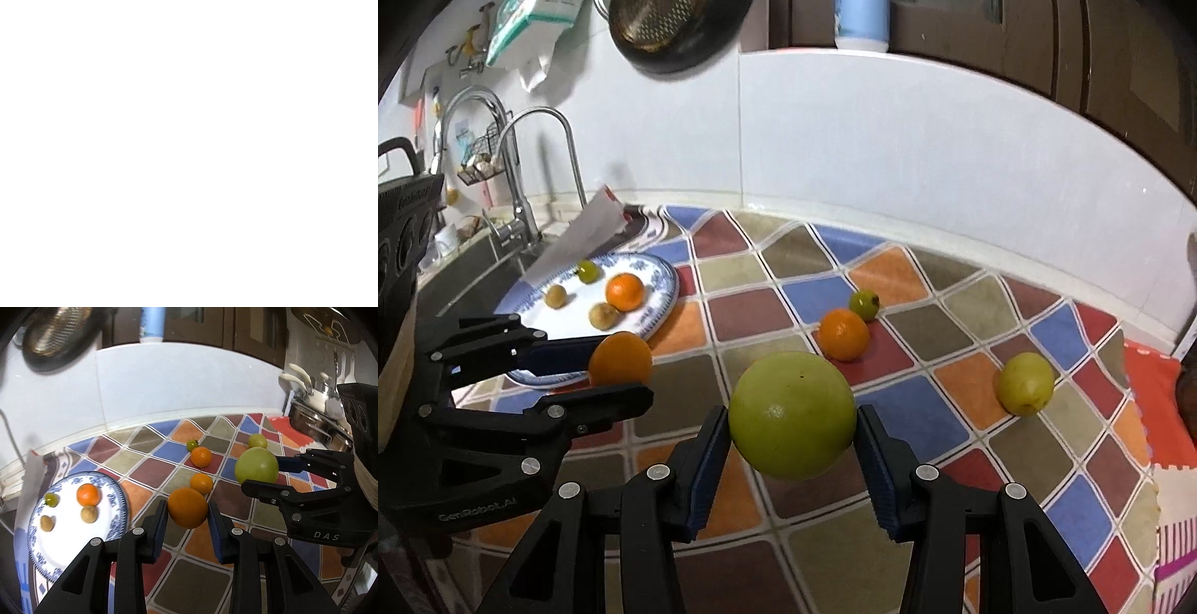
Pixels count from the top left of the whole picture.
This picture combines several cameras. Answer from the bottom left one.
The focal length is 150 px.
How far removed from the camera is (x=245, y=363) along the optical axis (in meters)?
0.335

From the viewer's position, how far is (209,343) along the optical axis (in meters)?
0.316

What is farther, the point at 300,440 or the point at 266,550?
the point at 300,440

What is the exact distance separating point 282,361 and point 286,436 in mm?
401

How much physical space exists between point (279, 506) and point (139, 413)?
0.337 meters

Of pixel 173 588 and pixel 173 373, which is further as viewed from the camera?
pixel 173 373

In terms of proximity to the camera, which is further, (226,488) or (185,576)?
(226,488)

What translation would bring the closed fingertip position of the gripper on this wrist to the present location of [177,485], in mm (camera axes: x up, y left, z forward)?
(5, 15, 107)

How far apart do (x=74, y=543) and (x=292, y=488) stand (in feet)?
0.871

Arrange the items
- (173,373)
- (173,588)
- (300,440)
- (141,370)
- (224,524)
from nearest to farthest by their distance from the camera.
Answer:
(224,524)
(173,588)
(141,370)
(173,373)
(300,440)

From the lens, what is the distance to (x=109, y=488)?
0.687 ft

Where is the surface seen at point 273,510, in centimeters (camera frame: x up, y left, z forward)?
(-7.0, -14.1, 19.8)

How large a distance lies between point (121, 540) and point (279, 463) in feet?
0.561

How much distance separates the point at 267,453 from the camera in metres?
0.136

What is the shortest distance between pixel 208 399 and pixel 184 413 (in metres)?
0.084

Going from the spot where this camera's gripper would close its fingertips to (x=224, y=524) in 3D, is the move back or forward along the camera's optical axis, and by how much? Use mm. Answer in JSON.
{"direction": "back", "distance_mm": 47}

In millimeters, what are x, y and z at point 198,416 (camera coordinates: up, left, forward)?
(136, -31, 372)

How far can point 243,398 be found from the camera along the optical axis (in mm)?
417

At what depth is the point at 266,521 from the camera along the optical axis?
185 millimetres

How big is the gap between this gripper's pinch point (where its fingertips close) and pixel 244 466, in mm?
69

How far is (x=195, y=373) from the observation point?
310mm

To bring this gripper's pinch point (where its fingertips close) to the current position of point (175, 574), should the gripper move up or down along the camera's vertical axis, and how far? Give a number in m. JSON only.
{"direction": "down", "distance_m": 0.086}

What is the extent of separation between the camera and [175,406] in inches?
13.74

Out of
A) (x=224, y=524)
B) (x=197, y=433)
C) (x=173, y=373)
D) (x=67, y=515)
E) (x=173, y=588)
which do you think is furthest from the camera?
(x=197, y=433)

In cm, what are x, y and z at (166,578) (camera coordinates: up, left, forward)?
(-12.4, 2.3, 12.6)

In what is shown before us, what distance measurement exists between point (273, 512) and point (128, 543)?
216 millimetres

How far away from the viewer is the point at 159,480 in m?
0.245
